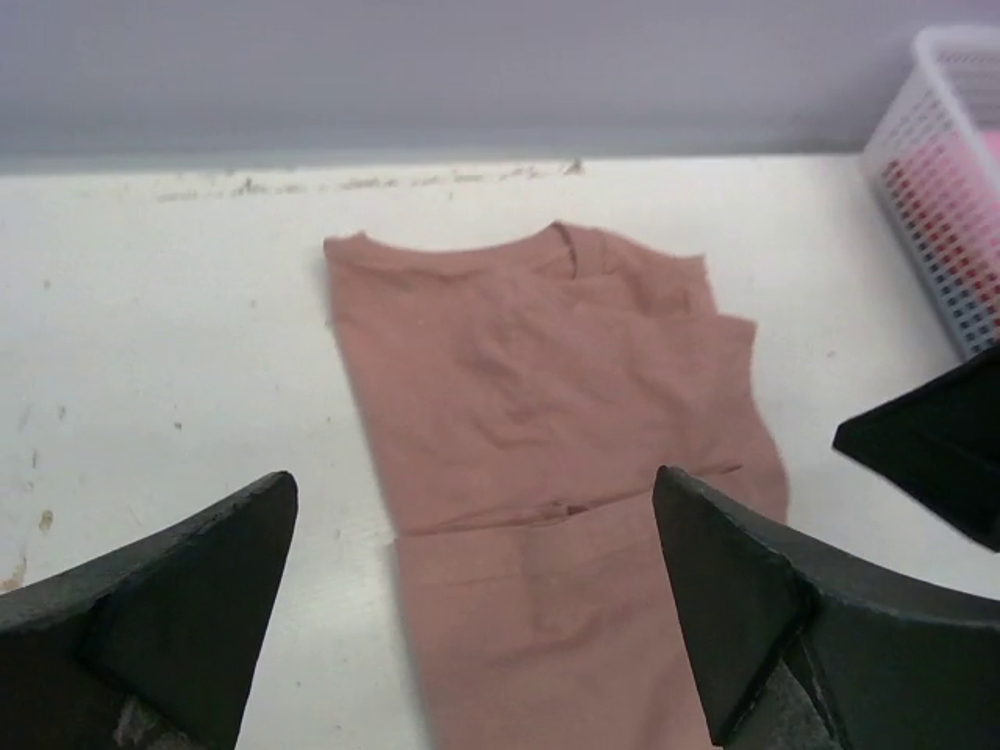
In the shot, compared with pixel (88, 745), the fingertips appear higher.
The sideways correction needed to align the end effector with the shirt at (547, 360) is 3 centimetres to the right.
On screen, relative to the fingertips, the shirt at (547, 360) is higher.
